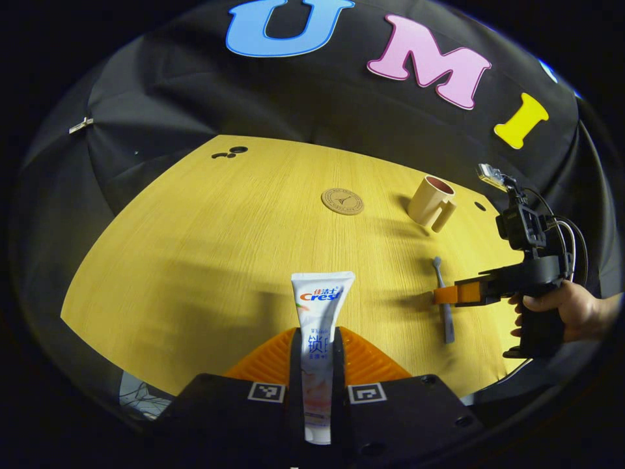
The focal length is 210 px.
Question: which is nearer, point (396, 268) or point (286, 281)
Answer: Point (286, 281).

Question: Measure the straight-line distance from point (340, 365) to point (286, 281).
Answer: 7.1 inches.

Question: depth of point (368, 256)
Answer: 12.7 inches.

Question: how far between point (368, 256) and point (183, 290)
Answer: 10.8 inches.

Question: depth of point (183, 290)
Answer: 8.4 inches.

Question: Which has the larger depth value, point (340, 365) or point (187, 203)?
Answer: Point (187, 203).

